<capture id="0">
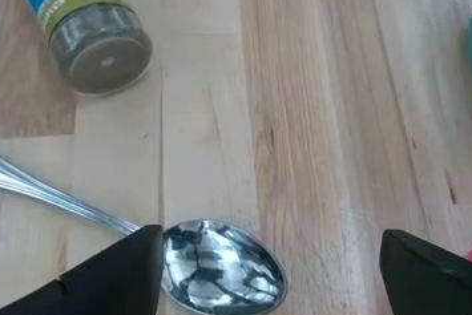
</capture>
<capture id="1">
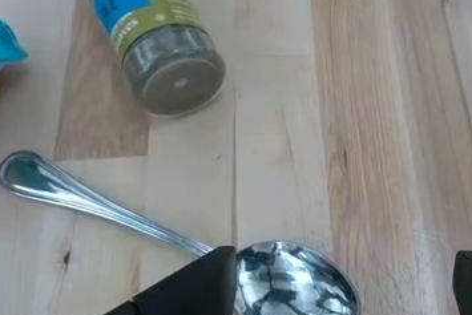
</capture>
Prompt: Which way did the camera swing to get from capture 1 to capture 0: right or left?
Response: right

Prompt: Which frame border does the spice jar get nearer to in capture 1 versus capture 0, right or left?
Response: right

